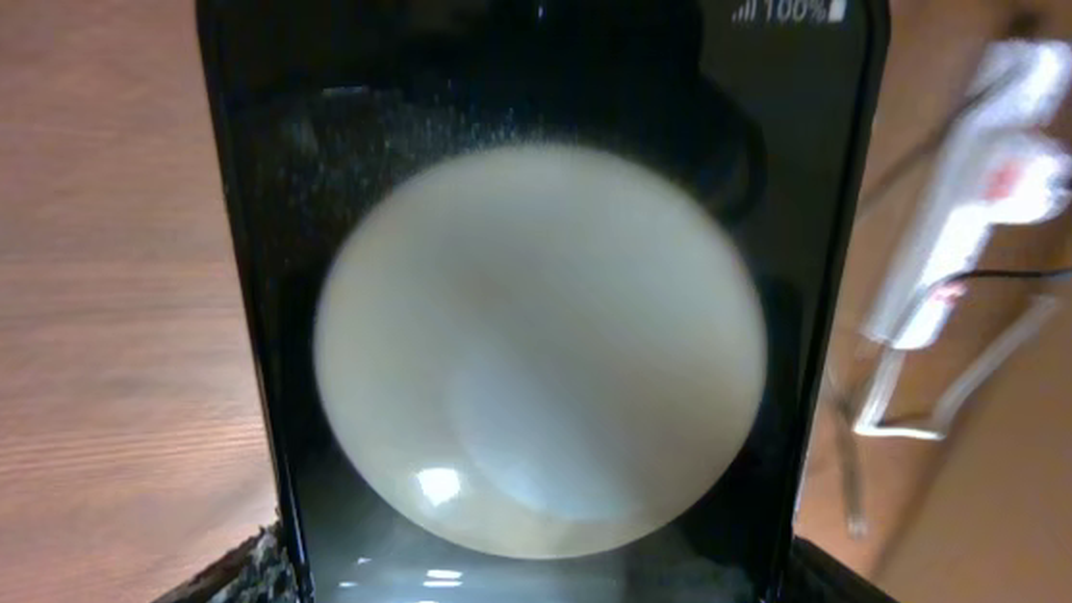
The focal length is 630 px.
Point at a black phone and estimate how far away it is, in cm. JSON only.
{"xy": [714, 89], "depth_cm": 6.7}
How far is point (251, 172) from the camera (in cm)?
7.0
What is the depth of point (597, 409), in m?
0.08
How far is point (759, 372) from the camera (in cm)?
7.9
